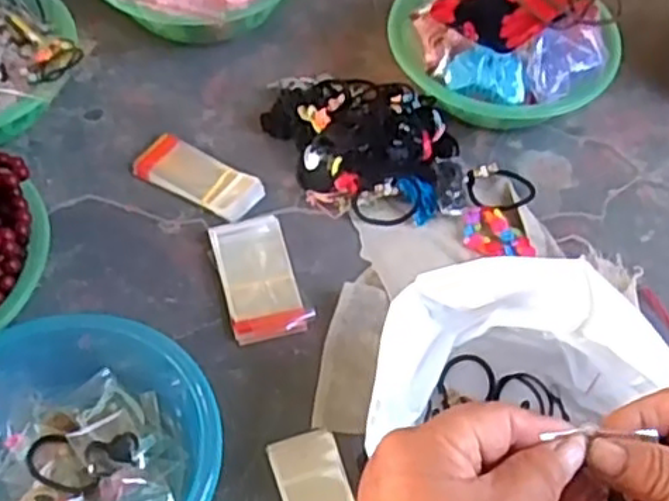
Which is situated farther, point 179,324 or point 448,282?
point 179,324

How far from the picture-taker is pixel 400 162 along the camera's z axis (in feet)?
2.546

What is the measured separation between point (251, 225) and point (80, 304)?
0.171m

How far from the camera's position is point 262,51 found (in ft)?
3.041

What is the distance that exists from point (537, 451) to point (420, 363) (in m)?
0.331

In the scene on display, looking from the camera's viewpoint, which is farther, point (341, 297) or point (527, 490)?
point (341, 297)

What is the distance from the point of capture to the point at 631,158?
849 millimetres

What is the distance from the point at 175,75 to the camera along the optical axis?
0.906 meters

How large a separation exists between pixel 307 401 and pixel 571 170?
0.381 meters

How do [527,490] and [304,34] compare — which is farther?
[304,34]

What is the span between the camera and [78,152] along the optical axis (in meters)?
0.833

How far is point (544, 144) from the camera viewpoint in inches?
33.62

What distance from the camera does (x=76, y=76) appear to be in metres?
0.897

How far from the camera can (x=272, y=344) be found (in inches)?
27.72

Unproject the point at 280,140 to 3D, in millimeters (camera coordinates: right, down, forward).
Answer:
(-55, -114, 836)

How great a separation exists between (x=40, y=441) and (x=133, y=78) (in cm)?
43.7

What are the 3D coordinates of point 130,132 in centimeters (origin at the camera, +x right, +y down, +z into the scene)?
(-21.4, -12.2, 85.2)

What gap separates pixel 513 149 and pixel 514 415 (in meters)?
0.598

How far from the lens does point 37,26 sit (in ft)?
2.753

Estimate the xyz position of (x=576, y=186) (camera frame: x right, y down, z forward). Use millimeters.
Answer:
(251, -66, 819)

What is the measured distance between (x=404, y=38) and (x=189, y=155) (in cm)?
25.9

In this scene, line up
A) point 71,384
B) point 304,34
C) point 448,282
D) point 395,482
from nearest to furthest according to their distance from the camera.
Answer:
1. point 395,482
2. point 448,282
3. point 71,384
4. point 304,34

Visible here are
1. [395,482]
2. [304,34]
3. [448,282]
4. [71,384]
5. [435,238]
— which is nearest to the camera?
[395,482]
